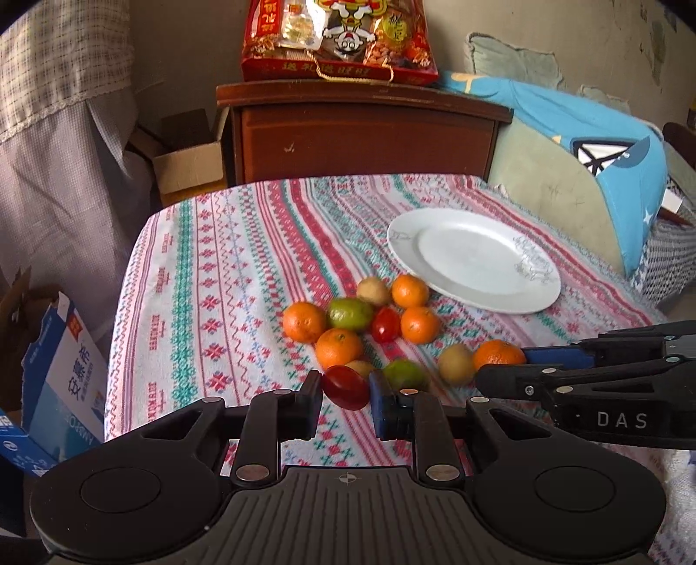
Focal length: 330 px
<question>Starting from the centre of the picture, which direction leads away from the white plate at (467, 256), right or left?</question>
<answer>left</answer>
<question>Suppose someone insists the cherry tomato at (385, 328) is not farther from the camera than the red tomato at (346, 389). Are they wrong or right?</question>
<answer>wrong</answer>
